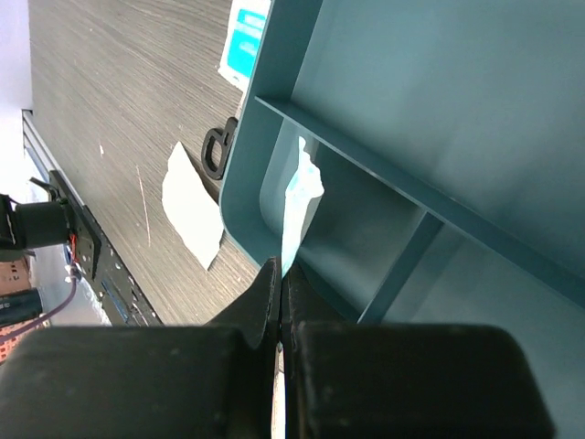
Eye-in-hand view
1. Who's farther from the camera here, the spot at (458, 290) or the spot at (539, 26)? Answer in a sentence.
The spot at (458, 290) is deeper.
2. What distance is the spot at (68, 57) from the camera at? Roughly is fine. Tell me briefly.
Around 18 in.
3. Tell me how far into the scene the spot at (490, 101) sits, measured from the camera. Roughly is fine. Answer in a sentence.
I'd estimate 5 in.
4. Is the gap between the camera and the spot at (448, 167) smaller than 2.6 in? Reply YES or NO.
NO
